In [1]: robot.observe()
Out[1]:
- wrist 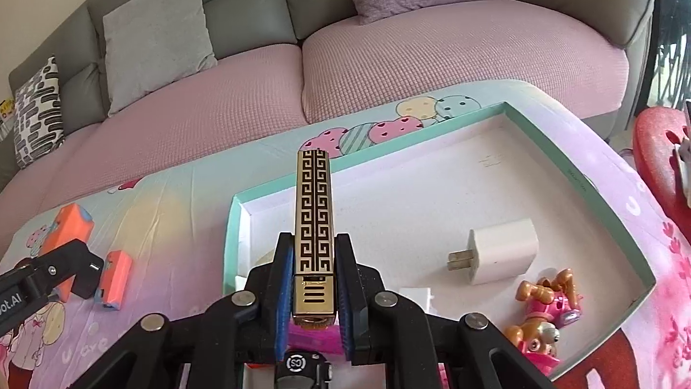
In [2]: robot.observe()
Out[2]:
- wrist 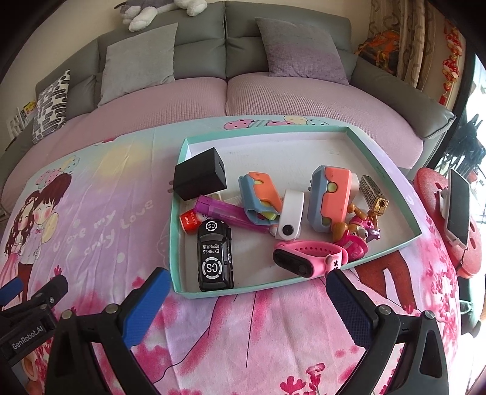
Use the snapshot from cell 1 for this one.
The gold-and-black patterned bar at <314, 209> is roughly 1.5 cm across.
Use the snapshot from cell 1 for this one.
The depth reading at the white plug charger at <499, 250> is 14.3 cm.
